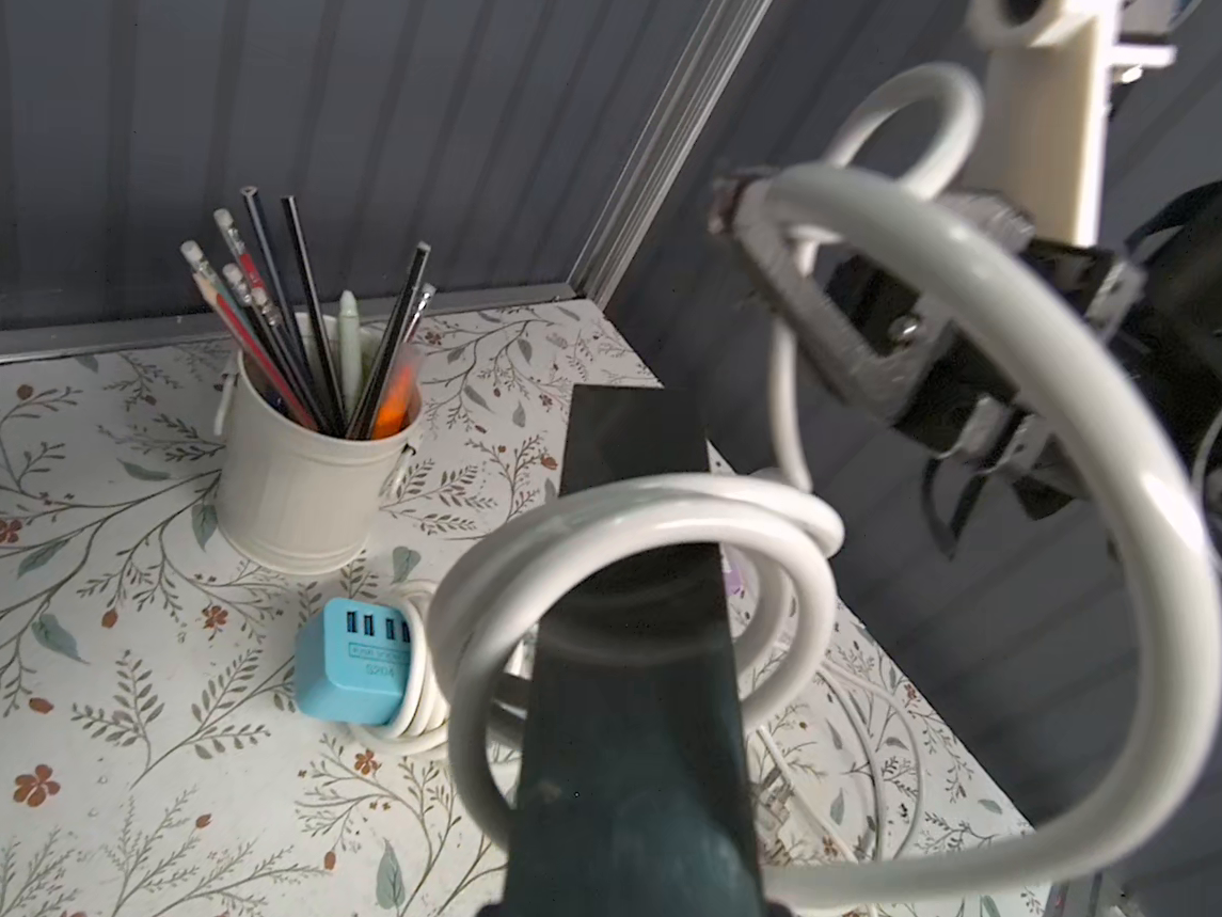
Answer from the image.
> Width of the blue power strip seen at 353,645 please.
5.4 centimeters
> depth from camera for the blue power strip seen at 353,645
36.0 centimeters
